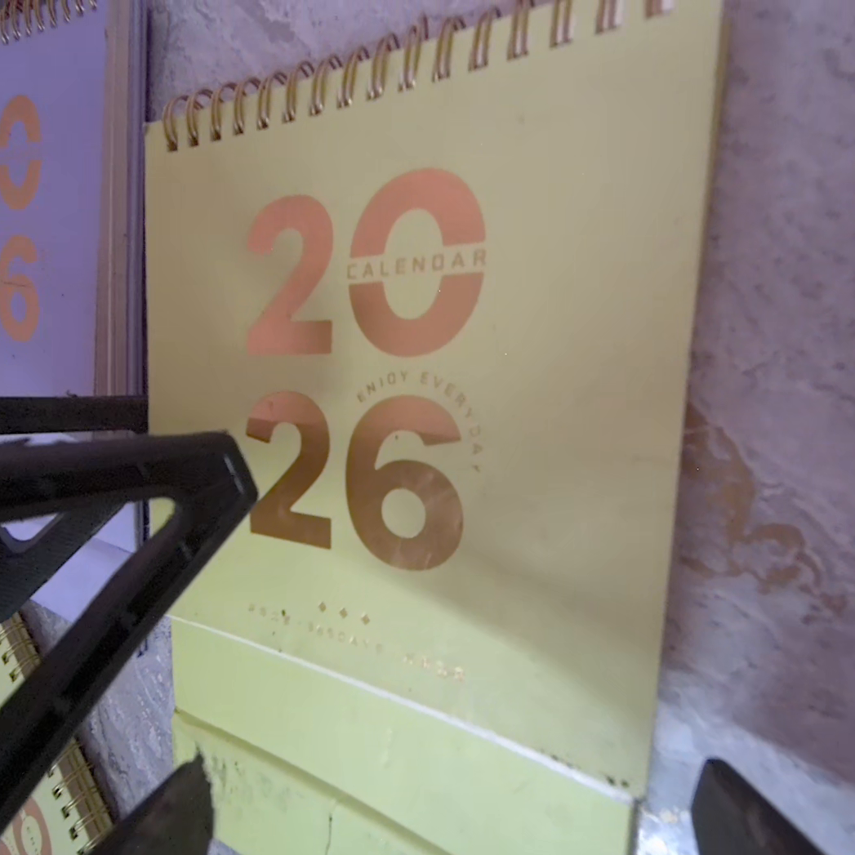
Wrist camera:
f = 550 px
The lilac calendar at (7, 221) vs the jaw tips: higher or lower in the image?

The lilac calendar at (7, 221) is higher in the image.

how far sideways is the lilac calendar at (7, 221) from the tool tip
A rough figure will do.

167 mm to the left, approximately.

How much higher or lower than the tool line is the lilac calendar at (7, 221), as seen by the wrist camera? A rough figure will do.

I'd say 77 mm up.

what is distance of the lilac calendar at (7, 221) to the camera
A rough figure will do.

Around 207 mm.

